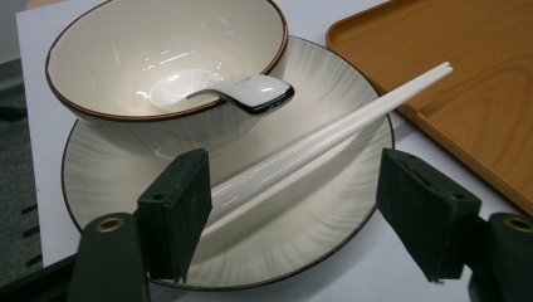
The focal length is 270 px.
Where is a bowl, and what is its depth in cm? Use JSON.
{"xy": [141, 47], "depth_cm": 16.3}
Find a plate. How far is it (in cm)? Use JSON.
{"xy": [301, 220], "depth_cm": 14.3}
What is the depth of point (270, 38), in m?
0.148
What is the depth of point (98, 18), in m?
0.148
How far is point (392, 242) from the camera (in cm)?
14.1
